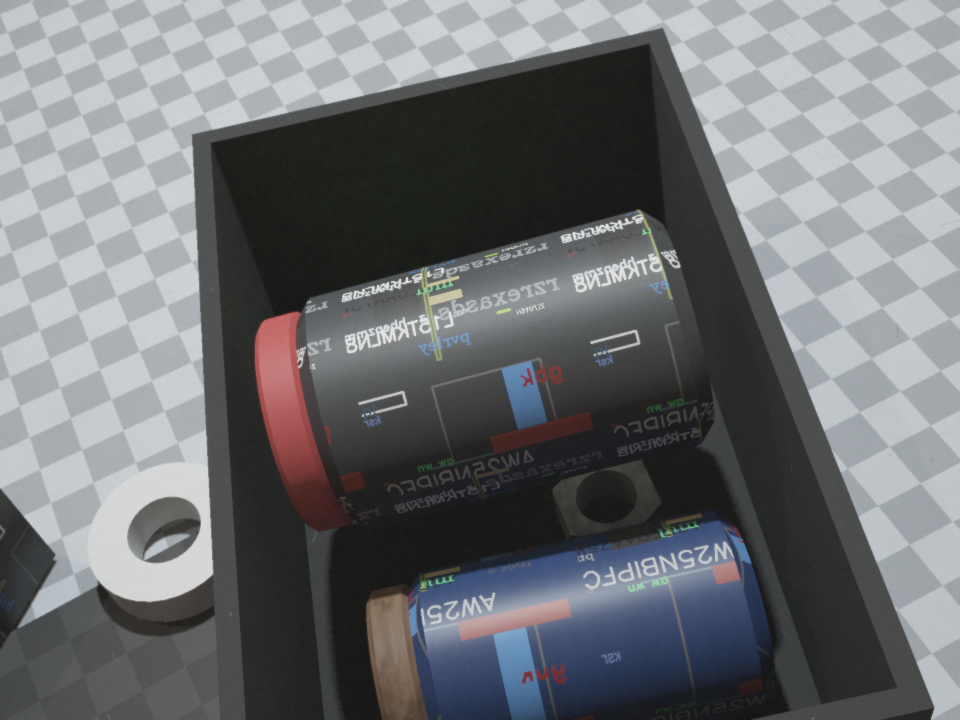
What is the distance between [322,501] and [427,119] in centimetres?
18.4

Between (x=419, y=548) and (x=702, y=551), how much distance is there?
143 millimetres

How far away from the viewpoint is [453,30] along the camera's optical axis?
0.76 m

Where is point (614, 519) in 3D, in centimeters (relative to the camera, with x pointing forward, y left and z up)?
(54.7, -5.5, -6.6)

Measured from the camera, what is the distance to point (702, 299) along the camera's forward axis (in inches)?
21.75

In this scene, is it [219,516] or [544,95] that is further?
[544,95]

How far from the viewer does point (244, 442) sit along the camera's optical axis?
47.9 centimetres

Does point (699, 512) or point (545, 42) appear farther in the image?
point (545, 42)

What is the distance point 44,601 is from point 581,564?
0.824ft

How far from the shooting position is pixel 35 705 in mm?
537

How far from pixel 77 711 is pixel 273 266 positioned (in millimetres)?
210

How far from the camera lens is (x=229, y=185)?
565 mm

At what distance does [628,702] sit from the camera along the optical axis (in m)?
0.44

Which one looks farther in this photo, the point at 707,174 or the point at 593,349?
the point at 707,174

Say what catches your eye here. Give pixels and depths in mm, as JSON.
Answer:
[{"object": "jar", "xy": [485, 375], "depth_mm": 433}]

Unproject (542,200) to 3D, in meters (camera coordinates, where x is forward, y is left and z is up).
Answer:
(0.604, -0.028, 0.073)

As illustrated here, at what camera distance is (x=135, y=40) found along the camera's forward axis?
2.600ft

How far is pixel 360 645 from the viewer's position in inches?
20.84
